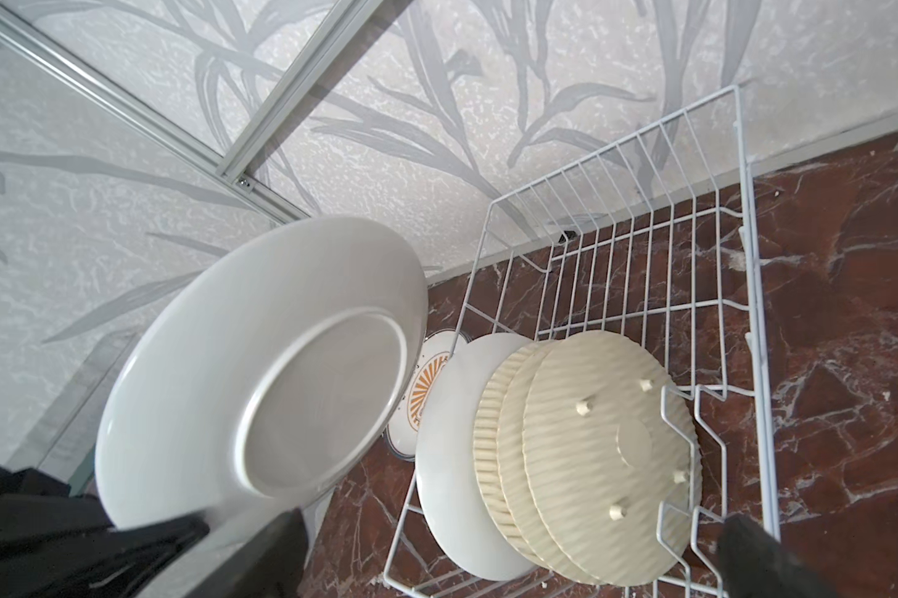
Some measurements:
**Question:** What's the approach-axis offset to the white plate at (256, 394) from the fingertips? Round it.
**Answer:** 4 in

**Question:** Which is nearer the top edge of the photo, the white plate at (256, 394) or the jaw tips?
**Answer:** the white plate at (256, 394)

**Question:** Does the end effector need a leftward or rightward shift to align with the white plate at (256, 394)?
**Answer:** left

